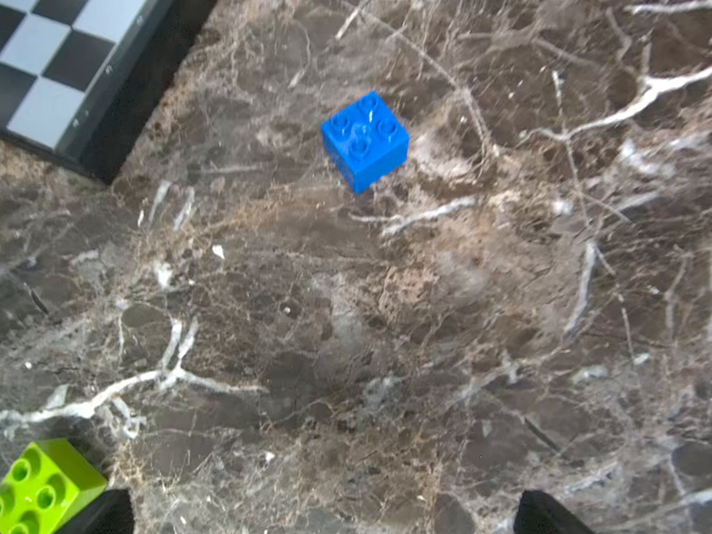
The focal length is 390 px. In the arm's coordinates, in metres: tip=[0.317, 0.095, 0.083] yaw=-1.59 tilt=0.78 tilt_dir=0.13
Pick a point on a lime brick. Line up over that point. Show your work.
Lime brick: pixel (42, 495)
Spot straight below the gripper: (348, 467)
Offset right in the picture ≈ -0.124 m
Offset up in the picture ≈ -0.011 m
Picture right, in the arm's axes = (cos(yaw), sin(yaw)) = (cos(-1.59), sin(-1.59)) = (-0.019, -1.000)
Picture up, in the arm's axes = (-sin(yaw), cos(yaw)) = (1.000, -0.019)
Move = offset right × picture right + offset up × picture up = -0.124 × (-0.019, -1.000) + (-0.011) × (1.000, -0.019) = (-0.009, 0.124) m
Target = tip + move = (0.317, 0.095) + (-0.009, 0.124) = (0.308, 0.219) m
Distance to move = √((-0.009)² + 0.124²) = 0.124 m
Lined up already (within 0.02 m)? 0.124 ≥ 0.02, so no
